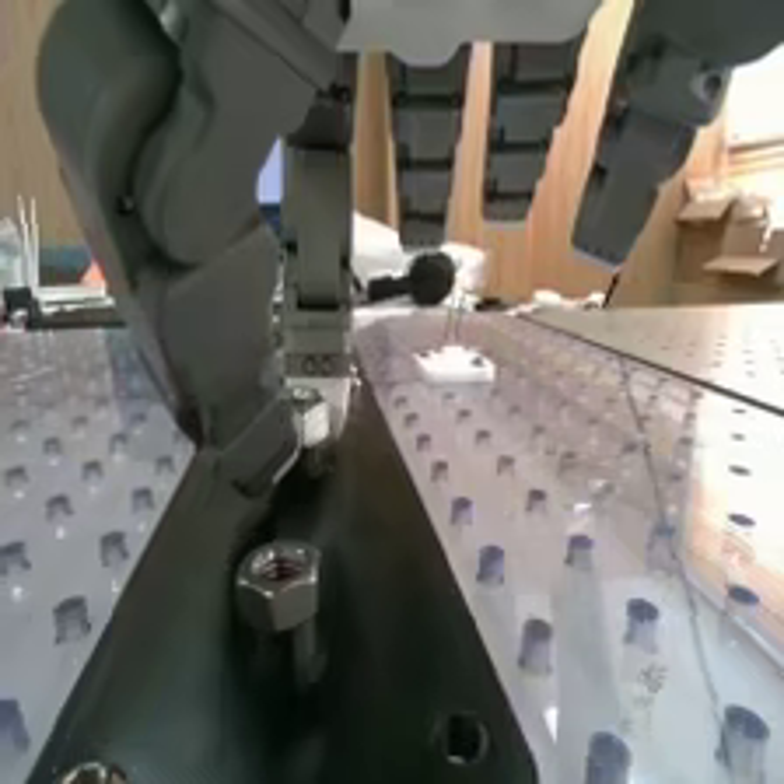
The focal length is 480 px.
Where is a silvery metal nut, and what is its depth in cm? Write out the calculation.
Position in the image: (278, 582)
Endpoints: (239, 588), (316, 588)
Span in pixels = 316 - 239 = 77 px
Actual span ≈ 1.2 cm
Depth = focal length * actual span / span in pixels = 480 * 1.2 / 77 = 7.5 cm
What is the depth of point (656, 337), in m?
0.395
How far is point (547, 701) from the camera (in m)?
0.085
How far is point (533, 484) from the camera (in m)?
0.159
